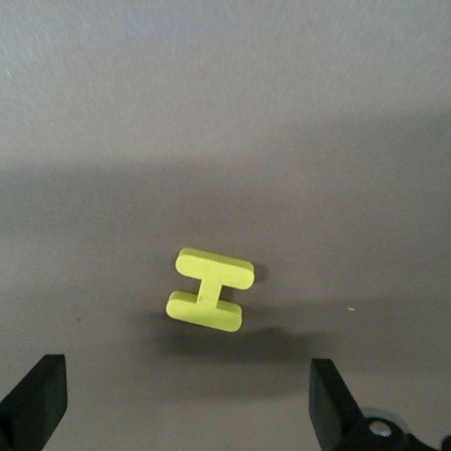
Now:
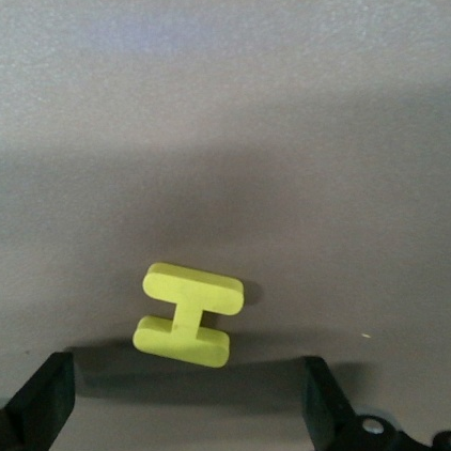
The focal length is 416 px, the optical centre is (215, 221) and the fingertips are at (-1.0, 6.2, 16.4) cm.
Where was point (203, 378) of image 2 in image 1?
[220, 340]
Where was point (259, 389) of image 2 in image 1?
[265, 350]
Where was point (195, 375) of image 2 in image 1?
[214, 337]
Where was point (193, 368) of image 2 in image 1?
[213, 331]
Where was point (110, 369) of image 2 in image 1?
[146, 332]
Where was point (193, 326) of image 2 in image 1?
[214, 298]
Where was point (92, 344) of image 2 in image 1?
[133, 312]
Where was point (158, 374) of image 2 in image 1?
[185, 336]
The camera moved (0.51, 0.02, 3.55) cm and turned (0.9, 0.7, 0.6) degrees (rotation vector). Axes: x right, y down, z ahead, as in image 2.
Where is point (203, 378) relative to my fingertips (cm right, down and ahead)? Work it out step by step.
Same point in image 1: (220, 340)
Lens distortion: small
With the camera's turn undone = (220, 340) rotated by (-0.9, -0.7, -0.6) degrees = (216, 347)
Disparity in y = 347 − 378 = -31 px
Pixels from centre = 347 − 221 = 126 px
Depth = (focal length × move down − pixels from centre × move ahead) / disparity = (416 × 0.02 − 126 × 3.55) / (-31) = (8.32 − 447.3) / (-31) = -438.98 / (-31) = 14.2 cm
Right of the camera = (x − centre x) × depth / focal length = (203 − 215) × 14.2 / 416 = -0.4 cm
Down from the camera = (y − centre y) × depth / focal length = (378 − 221) × 14.2 / 416 = 5.4 cm
Offset = (right, down, depth) − fingertips = (-0.4, 5.4, 14.2) − (-1.0, 6.2, 16.4) = (0.6, -0.8, -2.2) cm
Between the fingers? yes
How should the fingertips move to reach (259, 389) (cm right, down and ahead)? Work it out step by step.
Same point in image 1: (265, 350)
Lens distortion: small
With the camera's turn undone = (265, 350) rotated by (-0.9, -0.7, -0.6) degrees = (261, 357)
Disparity in y = 357 − 389 = -32 px
Pixels from centre = 357 − 221 = 136 px
Depth = (focal length × move down − pixels from centre × move ahead) / disparity = (416 × 0.02 − 136 × 3.55) / (-32) = (8.32 − 482.8) / (-32) = -474.48 / (-32) = 14.8 cm
Right of the camera = (x − centre x) × depth / focal length = (259 − 215) × 14.8 / 416 = 1.6 cm
Down from the camera = (y − centre y) × depth / focal length = (389 − 221) × 14.8 / 416 = 6.0 cm
Offset = (right, down, depth) − fingertips = (1.6, 6.0, 14.8) − (-1.0, 6.2, 16.4) = (2.6, -0.2, -1.6) cm
Between the fingers? maybe
